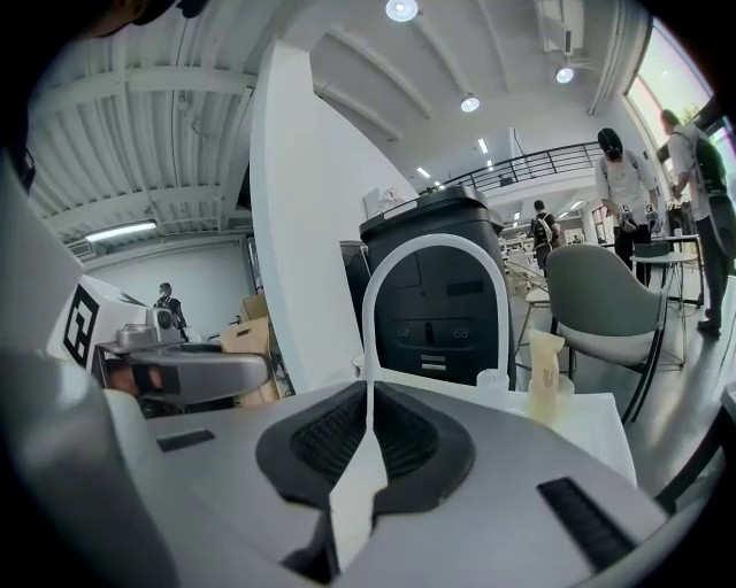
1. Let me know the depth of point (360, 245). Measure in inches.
Approximately 43.2in
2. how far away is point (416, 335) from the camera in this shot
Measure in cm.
Approximately 66.4cm
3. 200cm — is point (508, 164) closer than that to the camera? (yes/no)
No
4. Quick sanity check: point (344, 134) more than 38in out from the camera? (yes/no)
Yes
